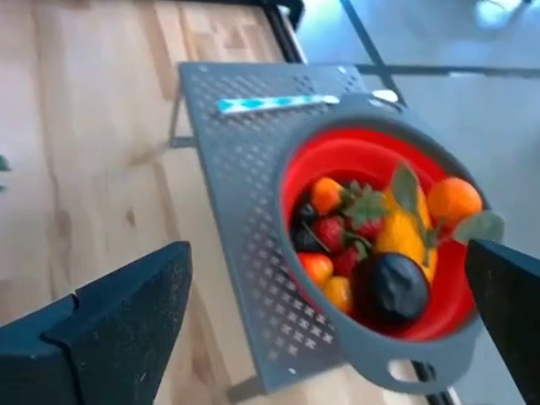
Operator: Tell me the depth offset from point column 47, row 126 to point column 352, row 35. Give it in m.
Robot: About 1.70 metres further away.
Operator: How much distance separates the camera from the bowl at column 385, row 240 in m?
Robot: I'd estimate 0.33 metres.
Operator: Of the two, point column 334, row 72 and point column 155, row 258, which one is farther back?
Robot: I think point column 334, row 72.
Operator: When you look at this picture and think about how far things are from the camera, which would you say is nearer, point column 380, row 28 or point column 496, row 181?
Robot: Point column 496, row 181, I think.
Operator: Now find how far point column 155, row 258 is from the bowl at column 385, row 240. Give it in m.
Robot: They're about 0.26 metres apart.
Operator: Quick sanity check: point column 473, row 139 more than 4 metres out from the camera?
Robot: no
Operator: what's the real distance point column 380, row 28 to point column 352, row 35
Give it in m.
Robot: Estimated: 0.24 metres.
